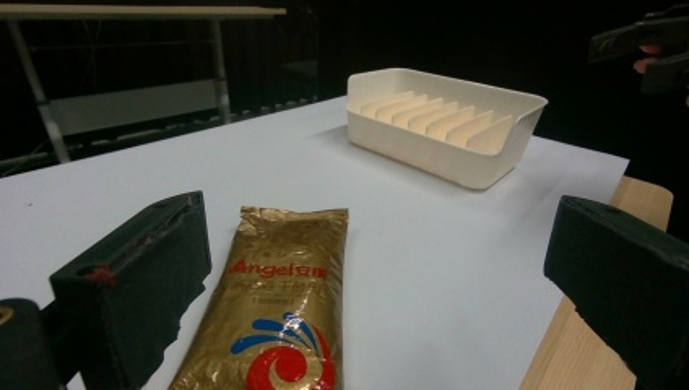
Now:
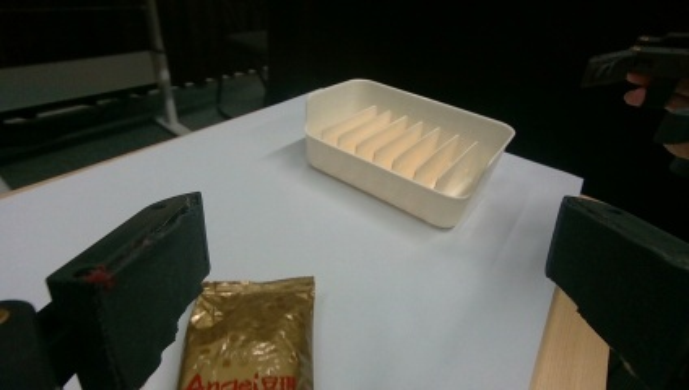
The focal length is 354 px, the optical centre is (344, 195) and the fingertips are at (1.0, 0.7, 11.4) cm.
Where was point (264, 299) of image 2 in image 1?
[302, 222]
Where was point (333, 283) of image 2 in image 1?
[367, 226]
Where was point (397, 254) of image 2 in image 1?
[429, 207]
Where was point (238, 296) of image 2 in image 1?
[279, 221]
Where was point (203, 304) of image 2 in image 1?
[250, 220]
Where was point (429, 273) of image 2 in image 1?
[460, 222]
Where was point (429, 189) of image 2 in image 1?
[460, 148]
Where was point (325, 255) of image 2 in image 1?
[361, 207]
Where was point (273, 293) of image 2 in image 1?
[310, 220]
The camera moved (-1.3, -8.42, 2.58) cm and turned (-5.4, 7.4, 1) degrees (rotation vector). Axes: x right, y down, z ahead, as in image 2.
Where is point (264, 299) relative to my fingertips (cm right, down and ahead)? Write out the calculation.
In image 1: (302, 222)
Lens distortion: small
With the camera's turn undone = (302, 222) rotated by (5.4, -7.4, -1) degrees = (255, 190)
Parallax in y = 190 − 299 = -109 px
Pixels from centre = 190 − 195 = -5 px
Depth = (focal length × move down − pixels from centre × move ahead) ÷ parallax = (354 × (-8.42) − (-5) × 2.58) ÷ (-109) = (-2980.68 − (-12.9)) ÷ (-109) = -2967.78 ÷ (-109) = 27.2 cm
Right of the camera = (x − centre x) × depth ÷ focal length = (264 − 344) × 27.2 ÷ 354 = -6.1 cm
Down from the camera = (y − centre y) × depth ÷ focal length = (299 − 195) × 27.2 ÷ 354 = 8.0 cm
Offset = (right, down, depth) − fingertips = (-6.1, 8.0, 27.2) − (1.0, 0.7, 11.4) = (-7.1, 7.3, 15.8) cm
Would the fingertips close on that exact spot? no
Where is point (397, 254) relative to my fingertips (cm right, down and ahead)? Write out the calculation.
In image 1: (429, 207)
Lens distortion: small
With the camera's turn undone = (429, 207) rotated by (5.4, -7.4, -1) degrees = (382, 173)
Parallax in y = 173 − 254 = -81 px
Pixels from centre = 173 − 195 = -22 px
Depth = (focal length × move down − pixels from centre × move ahead) ÷ parallax = (354 × (-8.42) − (-22) × 2.58) ÷ (-81) = (-2980.68 − (-56.76)) ÷ (-81) = -2923.92 ÷ (-81) = 36.1 cm
Right of the camera = (x − centre x) × depth ÷ focal length = (397 − 344) × 36.1 ÷ 354 = 5.4 cm
Down from the camera = (y − centre y) × depth ÷ focal length = (254 − 195) × 36.1 ÷ 354 = 6.0 cm
Offset = (right, down, depth) − fingertips = (5.4, 6.0, 36.1) − (1.0, 0.7, 11.4) = (4.4, 5.3, 24.7) cm
Would the fingertips close on that exact spot? no
